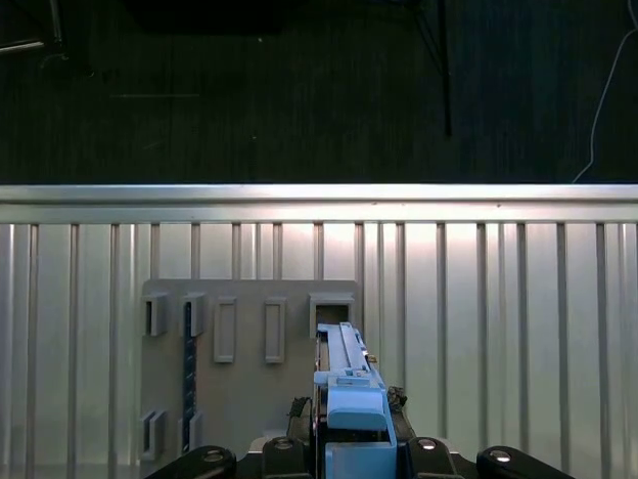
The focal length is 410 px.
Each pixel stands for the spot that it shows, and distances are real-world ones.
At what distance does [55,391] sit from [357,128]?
1.03 m

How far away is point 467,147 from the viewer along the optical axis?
121.2cm

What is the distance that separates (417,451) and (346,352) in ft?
0.29

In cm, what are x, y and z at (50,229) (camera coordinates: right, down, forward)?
(-26.0, -0.9, 39.1)

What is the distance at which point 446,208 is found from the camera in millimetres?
394

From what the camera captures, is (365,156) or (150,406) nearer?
(150,406)

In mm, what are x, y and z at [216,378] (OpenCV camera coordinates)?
(-96, 130, 377)

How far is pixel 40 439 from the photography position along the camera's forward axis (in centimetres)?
38.1

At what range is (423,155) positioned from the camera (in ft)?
3.97

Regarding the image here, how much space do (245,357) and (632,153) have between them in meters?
1.38

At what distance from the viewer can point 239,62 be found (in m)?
1.23

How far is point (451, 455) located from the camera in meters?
0.11

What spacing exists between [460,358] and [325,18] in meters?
1.16

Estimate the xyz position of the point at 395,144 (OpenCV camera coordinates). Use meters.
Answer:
(0.227, -0.282, 1.212)

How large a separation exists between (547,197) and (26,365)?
53.0cm

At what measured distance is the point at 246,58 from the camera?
1231mm

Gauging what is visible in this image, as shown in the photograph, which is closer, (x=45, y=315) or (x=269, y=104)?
(x=45, y=315)

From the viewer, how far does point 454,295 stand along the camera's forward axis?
39.0 centimetres

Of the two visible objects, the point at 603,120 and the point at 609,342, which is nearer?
the point at 609,342

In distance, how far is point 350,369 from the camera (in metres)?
0.17

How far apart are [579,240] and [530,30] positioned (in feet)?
3.70
